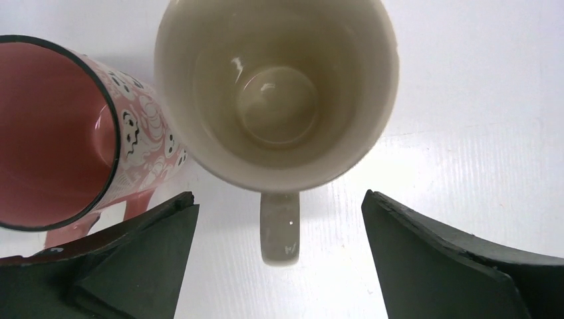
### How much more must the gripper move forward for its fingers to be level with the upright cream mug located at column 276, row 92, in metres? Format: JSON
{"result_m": 0.116}

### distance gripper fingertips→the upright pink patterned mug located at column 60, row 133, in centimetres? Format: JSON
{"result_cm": 16.0}

